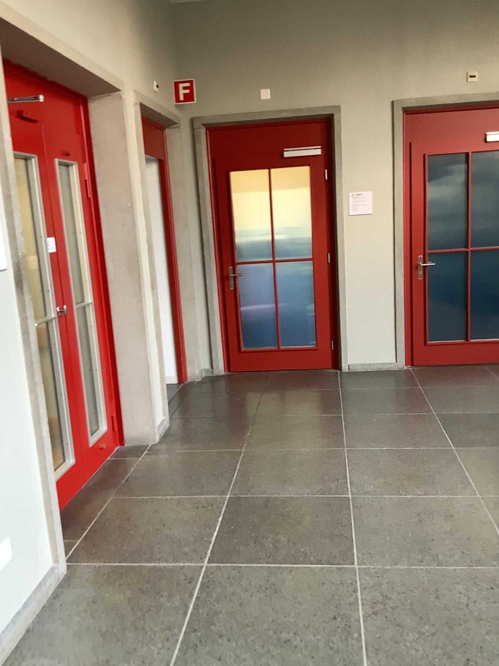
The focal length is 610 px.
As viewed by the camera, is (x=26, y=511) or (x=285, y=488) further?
(x=285, y=488)

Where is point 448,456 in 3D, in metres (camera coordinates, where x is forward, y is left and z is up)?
(3.79, -1.24, -0.77)

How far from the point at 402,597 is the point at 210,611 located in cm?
78

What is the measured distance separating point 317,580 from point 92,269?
2.45m

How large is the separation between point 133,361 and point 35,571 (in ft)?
5.89

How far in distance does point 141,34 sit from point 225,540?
3631 millimetres

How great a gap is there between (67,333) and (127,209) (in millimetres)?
1001

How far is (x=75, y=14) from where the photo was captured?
3.30 m

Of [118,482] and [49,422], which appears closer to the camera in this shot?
[49,422]

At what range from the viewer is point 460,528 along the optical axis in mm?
2959

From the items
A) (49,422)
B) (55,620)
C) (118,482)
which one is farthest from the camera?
(118,482)

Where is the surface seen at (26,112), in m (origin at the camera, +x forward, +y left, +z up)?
(3.21, 1.17, 1.16)

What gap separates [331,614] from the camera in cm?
241

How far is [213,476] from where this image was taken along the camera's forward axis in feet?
12.3

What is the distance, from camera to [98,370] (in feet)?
13.4

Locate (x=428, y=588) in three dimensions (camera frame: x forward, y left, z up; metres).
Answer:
(2.53, -0.74, -1.06)

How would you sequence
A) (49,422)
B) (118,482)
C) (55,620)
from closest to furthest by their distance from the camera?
(55,620) → (49,422) → (118,482)

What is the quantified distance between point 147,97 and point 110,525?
124 inches

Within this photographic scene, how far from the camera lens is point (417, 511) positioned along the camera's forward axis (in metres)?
3.15

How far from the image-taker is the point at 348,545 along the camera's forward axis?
2889 mm

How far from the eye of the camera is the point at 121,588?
267cm

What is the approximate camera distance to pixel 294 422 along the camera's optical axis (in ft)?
15.1

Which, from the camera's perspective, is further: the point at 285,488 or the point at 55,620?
the point at 285,488
